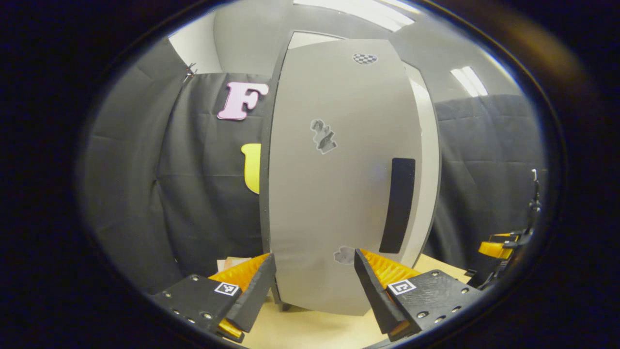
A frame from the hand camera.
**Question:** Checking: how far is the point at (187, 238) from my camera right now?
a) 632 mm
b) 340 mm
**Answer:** a

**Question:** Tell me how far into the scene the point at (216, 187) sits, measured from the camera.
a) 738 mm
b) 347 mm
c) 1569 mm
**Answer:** a

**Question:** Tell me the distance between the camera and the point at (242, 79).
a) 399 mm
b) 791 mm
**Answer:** b

